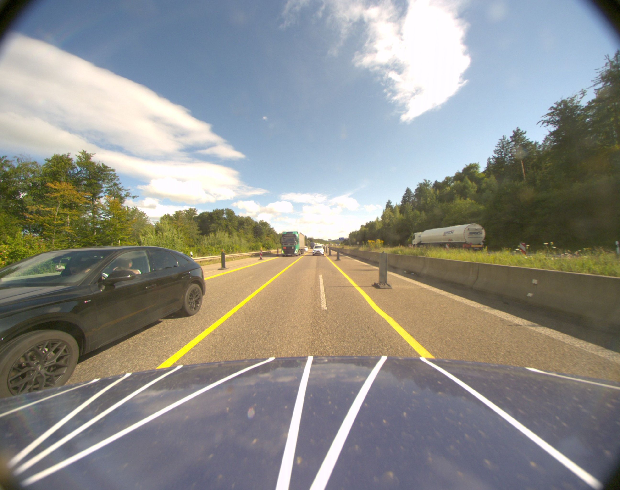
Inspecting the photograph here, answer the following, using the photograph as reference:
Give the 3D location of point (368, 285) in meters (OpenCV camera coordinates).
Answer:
(2.30, 1.51, 8.75)

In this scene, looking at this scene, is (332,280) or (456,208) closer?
(332,280)

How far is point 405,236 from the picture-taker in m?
69.4

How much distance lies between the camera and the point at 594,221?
2093 cm

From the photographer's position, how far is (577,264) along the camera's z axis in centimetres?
484

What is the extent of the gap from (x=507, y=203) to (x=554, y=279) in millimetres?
35227

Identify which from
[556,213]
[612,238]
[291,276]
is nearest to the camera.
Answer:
[291,276]

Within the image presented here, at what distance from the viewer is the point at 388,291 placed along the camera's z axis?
730cm

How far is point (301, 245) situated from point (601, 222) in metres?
32.5

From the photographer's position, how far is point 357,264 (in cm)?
1705

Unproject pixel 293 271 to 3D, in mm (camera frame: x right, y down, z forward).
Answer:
(-1157, 1547, 14089)

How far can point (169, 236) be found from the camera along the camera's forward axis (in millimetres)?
41383

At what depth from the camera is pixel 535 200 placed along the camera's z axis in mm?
28455

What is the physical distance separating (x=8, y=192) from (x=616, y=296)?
8708 cm

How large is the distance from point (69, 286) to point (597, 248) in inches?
1401

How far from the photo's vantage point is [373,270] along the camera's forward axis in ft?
44.6

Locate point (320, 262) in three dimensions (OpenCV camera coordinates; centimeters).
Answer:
(85, 141, 2041)

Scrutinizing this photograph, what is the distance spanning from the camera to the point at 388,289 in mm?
7430

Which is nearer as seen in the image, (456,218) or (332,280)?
(332,280)

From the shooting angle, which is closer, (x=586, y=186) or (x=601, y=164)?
(x=586, y=186)

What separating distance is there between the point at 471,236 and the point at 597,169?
5174 centimetres

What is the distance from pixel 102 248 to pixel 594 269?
60.3 m

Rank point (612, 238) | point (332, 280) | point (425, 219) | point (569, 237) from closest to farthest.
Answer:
point (332, 280), point (612, 238), point (569, 237), point (425, 219)
